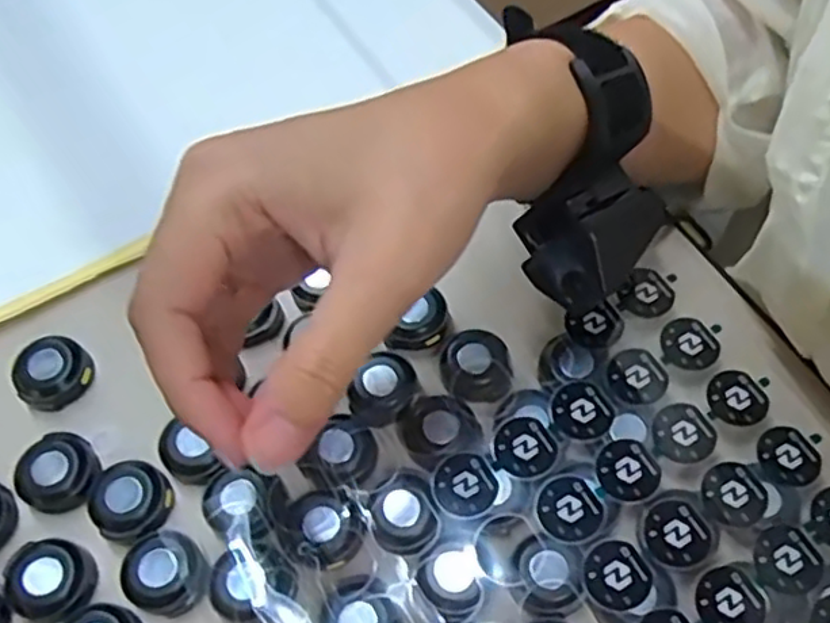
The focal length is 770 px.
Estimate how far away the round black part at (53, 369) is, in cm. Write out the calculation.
Endpoints: (11, 373), (95, 373)
Physical span: about 3.5 cm
Apparent span = 95 - 11 = 84 px
Distance from the camera = focal length * physical span / apparent span = 770 * 3.5 / 84 = 32.1 cm
